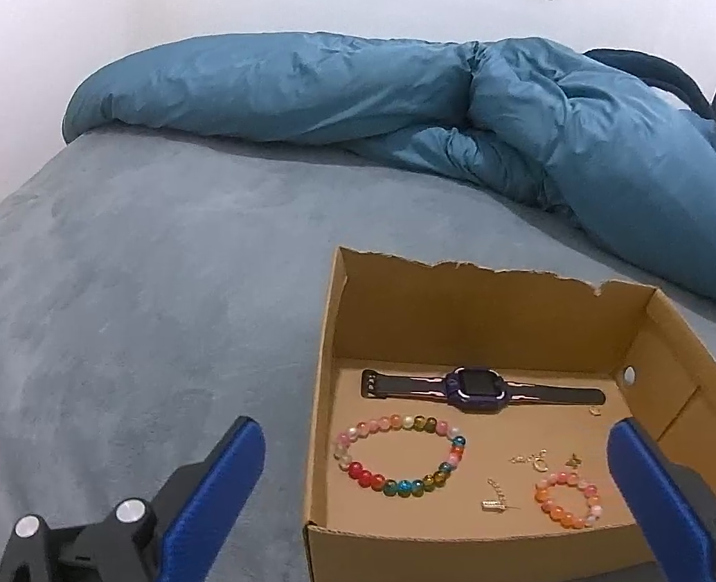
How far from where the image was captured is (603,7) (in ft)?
4.747

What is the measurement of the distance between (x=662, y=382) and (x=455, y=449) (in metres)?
0.199

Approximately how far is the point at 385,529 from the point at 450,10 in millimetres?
1983

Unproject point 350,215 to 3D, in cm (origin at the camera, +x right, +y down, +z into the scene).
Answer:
(-1.2, -10.5, 59.1)

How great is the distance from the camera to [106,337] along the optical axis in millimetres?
352

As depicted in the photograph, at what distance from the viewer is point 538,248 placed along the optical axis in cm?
57.8

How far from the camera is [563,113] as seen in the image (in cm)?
52.5

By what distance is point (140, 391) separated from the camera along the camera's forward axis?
31.4cm

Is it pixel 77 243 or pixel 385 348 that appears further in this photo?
pixel 77 243

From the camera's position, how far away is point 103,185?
0.585 metres

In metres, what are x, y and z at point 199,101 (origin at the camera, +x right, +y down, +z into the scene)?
(-0.301, -0.341, 0.689)

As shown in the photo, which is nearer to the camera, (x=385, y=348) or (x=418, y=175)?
(x=385, y=348)

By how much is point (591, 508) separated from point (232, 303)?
371mm

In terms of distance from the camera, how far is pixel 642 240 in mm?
514

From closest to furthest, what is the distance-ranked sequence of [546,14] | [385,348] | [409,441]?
[409,441] < [385,348] < [546,14]

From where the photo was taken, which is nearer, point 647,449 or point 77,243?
point 647,449

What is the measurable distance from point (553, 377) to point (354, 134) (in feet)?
1.779

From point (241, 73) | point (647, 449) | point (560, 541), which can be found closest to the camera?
point (647, 449)

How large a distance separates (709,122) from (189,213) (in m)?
1.120

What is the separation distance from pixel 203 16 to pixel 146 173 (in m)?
1.522

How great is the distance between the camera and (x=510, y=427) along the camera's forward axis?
0.323 meters

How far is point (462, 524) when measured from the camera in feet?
0.829

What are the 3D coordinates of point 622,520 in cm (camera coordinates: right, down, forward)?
(19.7, 17.9, 24.8)
